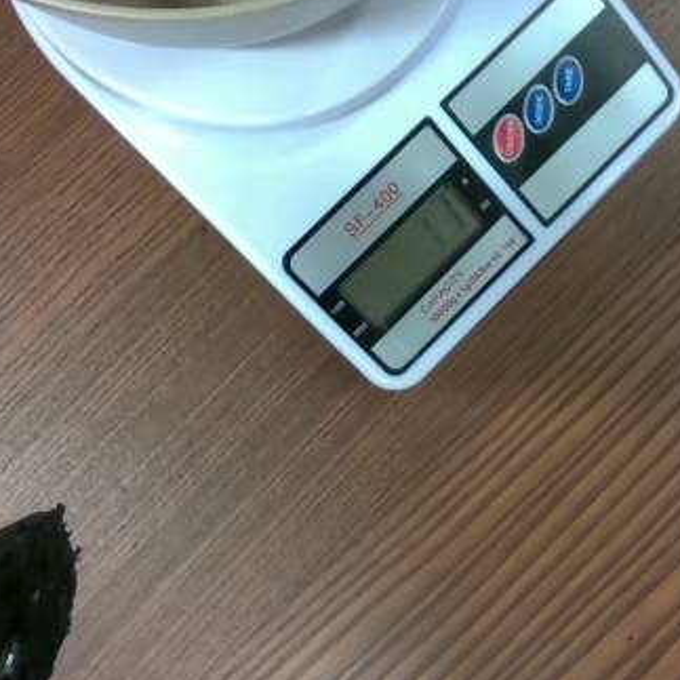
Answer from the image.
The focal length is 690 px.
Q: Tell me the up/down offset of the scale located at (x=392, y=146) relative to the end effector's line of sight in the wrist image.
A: Up by 2.4 cm
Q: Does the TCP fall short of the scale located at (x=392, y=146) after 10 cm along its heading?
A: Yes
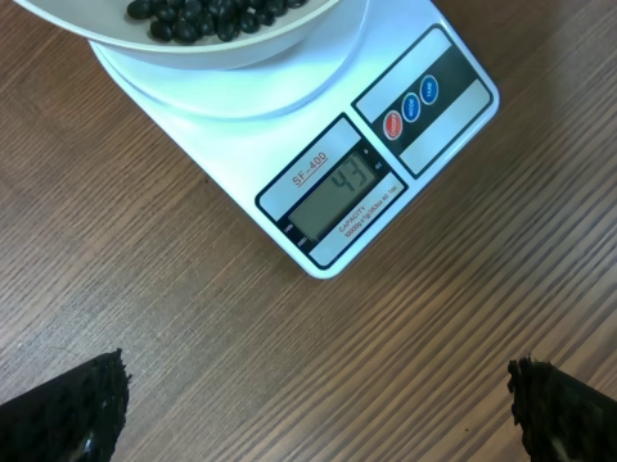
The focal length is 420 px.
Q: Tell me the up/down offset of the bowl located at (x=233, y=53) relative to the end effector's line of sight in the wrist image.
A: Up by 6.5 cm
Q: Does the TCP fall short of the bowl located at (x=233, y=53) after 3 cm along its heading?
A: Yes
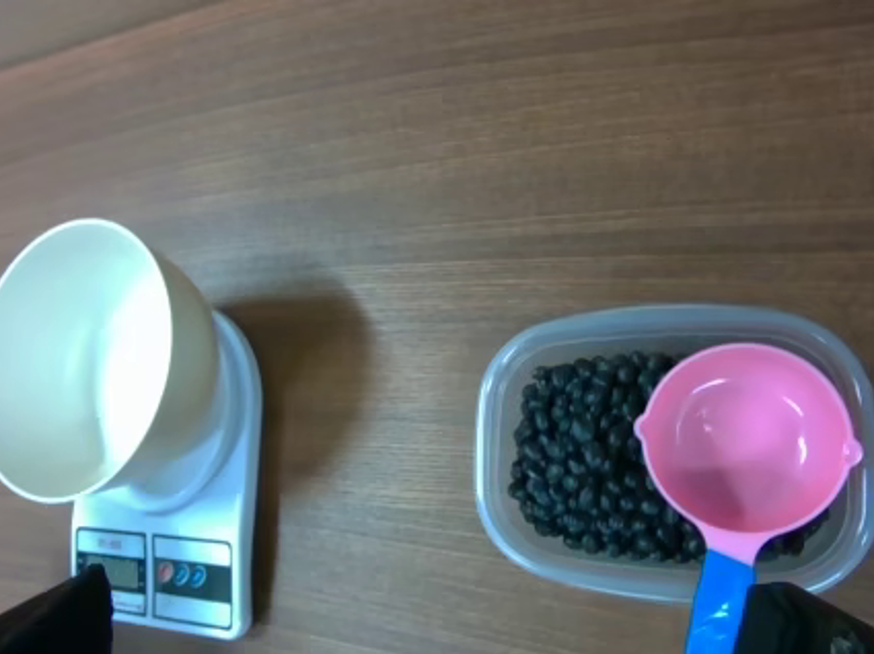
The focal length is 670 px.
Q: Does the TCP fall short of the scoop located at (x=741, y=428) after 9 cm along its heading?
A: Yes
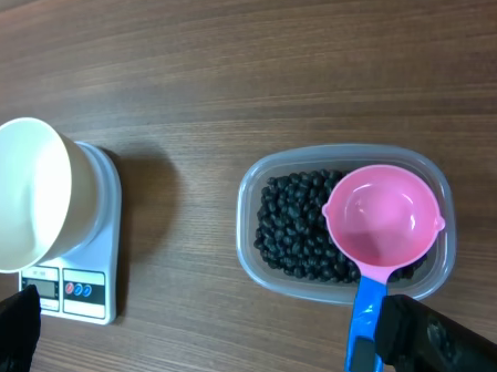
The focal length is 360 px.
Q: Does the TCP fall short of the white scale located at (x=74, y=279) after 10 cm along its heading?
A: Yes
